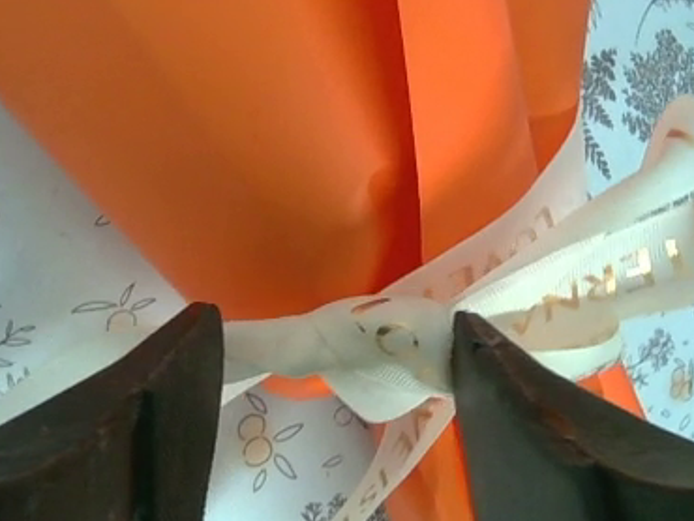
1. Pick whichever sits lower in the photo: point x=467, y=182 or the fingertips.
The fingertips are lower in the photo.
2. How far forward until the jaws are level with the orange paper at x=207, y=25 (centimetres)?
The orange paper at x=207, y=25 is 3.7 cm ahead.
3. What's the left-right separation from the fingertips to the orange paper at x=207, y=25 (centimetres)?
Just about 2.5 cm left.
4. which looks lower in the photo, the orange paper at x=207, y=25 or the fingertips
The fingertips are lower in the photo.
